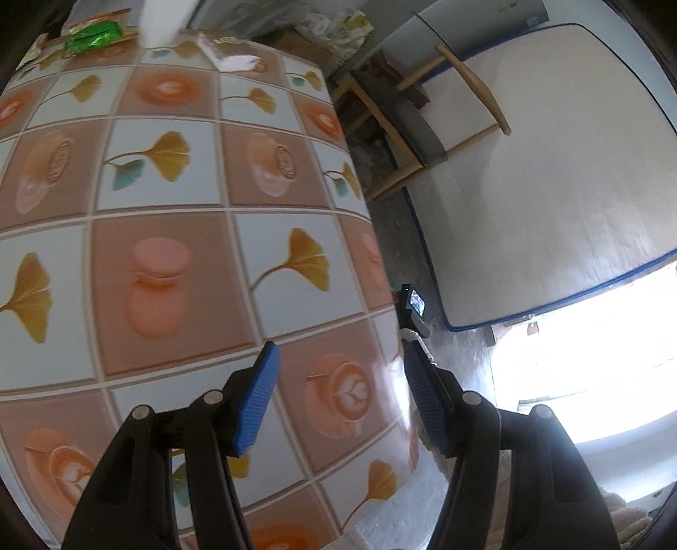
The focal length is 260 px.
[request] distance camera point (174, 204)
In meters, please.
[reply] 0.149 meters or so.
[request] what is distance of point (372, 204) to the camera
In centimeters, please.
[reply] It's 115.3 centimeters away.
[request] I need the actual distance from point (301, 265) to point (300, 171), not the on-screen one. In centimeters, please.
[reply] About 10.3 centimeters.
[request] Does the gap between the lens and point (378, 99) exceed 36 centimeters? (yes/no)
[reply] Yes
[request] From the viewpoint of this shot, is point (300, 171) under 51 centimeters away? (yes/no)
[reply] Yes
